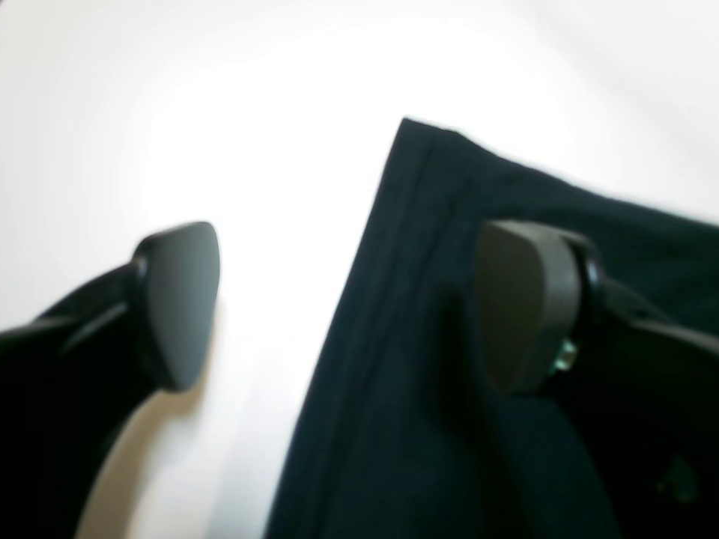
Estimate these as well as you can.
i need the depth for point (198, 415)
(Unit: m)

0.142 m.

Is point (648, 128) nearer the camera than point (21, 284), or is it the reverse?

Point (21, 284).

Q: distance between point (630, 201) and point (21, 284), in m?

0.245 m.

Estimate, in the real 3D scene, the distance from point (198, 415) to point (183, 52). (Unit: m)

0.154 m.

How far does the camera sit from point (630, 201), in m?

0.173 m.

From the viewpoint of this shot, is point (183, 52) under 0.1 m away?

Nope.

